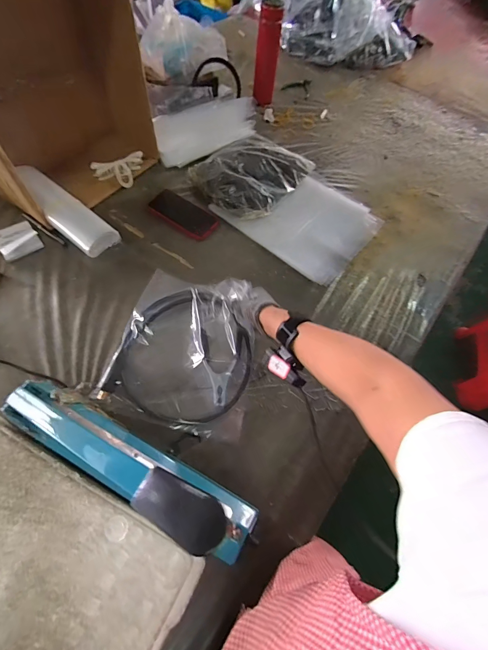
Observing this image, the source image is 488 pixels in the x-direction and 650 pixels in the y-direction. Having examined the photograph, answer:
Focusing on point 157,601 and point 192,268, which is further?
point 192,268

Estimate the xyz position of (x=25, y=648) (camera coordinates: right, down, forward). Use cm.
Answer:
(-24.3, 36.0, 35.8)

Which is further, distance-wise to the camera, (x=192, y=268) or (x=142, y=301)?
(x=192, y=268)

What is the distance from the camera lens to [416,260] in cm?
76.6

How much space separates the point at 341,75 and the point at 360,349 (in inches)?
50.27

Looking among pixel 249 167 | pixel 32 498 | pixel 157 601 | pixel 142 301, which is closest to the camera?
pixel 157 601

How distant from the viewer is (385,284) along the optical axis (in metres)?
0.71

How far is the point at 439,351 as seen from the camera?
1.43m

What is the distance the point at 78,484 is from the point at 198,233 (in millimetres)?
541

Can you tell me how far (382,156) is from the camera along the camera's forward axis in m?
0.95

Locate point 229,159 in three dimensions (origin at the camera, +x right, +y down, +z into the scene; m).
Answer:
(-0.034, -0.393, 0.767)

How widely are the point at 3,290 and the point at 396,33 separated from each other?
161.7cm

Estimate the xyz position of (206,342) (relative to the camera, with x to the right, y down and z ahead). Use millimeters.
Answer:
(-69, 31, 594)

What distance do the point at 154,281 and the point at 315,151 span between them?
0.65 metres

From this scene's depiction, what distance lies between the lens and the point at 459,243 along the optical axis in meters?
0.82

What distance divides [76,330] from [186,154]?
52.9 cm

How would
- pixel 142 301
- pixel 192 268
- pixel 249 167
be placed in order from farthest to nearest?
1. pixel 249 167
2. pixel 192 268
3. pixel 142 301

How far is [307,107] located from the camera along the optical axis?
1.04 meters

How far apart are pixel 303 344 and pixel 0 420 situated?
0.45 m

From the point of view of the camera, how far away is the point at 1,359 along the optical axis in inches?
22.45

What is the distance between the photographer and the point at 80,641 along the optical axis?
36.5 centimetres

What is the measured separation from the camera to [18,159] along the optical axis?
0.76 metres

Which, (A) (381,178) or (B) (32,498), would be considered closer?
(B) (32,498)
